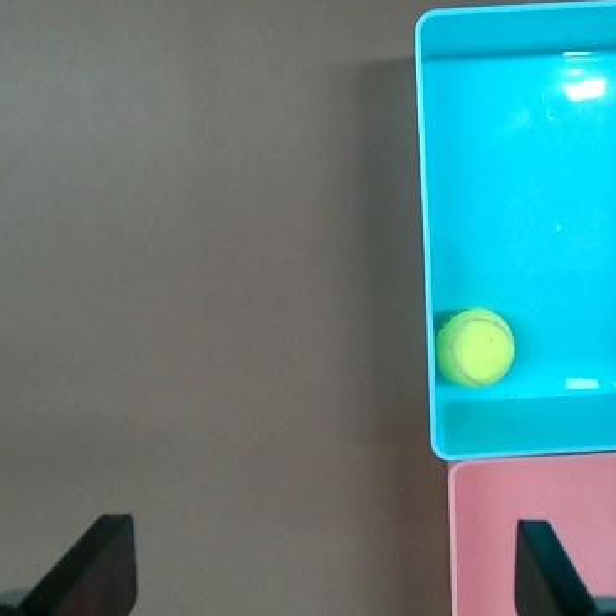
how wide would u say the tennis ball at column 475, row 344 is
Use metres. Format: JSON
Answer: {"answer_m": 0.063}
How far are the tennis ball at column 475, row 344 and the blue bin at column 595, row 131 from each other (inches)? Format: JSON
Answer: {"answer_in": 8.3}
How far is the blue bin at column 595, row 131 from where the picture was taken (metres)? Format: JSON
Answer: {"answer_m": 0.550}
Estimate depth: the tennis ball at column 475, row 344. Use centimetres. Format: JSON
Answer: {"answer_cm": 52.3}
